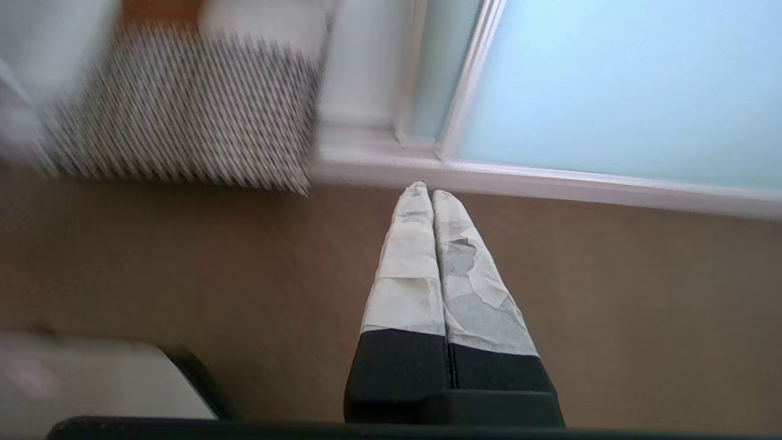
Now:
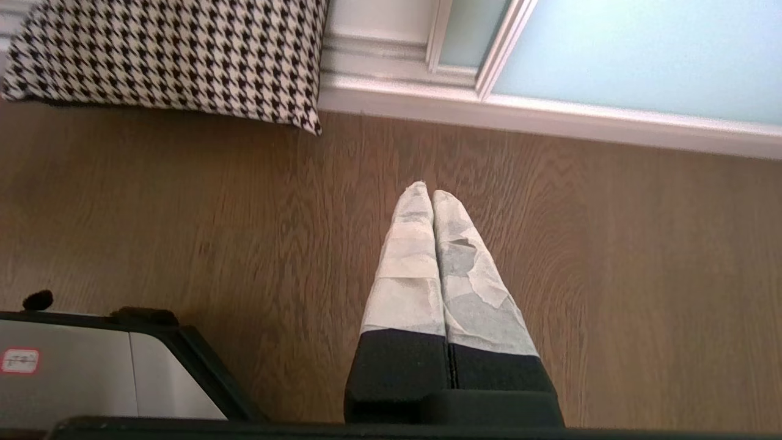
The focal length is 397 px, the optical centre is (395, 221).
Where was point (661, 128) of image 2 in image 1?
[593, 185]
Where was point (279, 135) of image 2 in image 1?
[272, 201]
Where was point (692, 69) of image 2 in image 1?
[602, 137]
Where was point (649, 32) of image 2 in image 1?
[562, 110]
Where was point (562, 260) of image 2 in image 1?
[525, 301]
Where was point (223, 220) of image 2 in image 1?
[219, 276]
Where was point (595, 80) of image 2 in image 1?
[531, 147]
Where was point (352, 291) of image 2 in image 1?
[338, 338]
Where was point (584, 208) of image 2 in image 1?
[539, 255]
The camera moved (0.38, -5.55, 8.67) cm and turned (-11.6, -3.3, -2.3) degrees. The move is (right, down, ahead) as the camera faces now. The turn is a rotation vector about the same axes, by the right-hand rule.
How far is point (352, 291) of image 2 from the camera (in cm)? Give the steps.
In image 1: (338, 338)
Lens distortion: small
Without the rotation = (338, 338) rotated by (11.6, 3.3, 2.3) degrees = (360, 252)
Parallax in y = 252 − 291 = -39 px
Pixels from centre = 252 − 221 = 31 px
Depth = (focal length × move down − pixels from centre × move ahead) ÷ parallax = (397 × (-5.55) − 31 × 8.67) ÷ (-39) = (-2203.35 − 268.77) ÷ (-39) = -2472.12 ÷ (-39) = 63.4 cm
